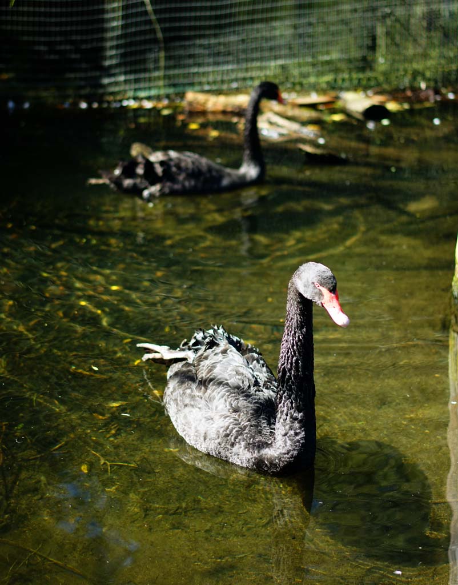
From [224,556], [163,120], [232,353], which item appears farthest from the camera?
[163,120]

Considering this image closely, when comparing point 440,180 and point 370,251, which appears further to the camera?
point 440,180

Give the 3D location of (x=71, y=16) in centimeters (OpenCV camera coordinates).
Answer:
(-244, -428, 1233)

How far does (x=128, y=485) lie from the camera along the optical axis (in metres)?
4.14

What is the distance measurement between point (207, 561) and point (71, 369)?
186cm

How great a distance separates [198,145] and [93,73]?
326cm

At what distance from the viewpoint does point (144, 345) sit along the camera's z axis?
5.15 m

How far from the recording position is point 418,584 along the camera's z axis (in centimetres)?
356

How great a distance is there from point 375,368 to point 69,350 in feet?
6.66

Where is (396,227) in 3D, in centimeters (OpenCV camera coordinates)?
(157, -61, 746)

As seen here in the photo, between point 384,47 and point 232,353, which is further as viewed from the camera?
point 384,47

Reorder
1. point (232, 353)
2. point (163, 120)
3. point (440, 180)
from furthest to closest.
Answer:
point (163, 120), point (440, 180), point (232, 353)

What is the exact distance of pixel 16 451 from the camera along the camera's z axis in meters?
4.36

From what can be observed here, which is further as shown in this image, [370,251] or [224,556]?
[370,251]

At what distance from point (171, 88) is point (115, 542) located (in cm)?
953

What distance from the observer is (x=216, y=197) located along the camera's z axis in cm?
840

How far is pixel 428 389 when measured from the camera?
5.02 m

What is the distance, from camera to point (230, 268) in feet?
21.6

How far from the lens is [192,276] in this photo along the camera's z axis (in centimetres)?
641

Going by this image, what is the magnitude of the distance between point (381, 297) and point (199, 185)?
2852mm

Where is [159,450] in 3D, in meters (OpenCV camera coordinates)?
(-0.39, 0.88, 4.45)

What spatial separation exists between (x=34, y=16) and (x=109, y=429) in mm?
9420

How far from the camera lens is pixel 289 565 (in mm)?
3684
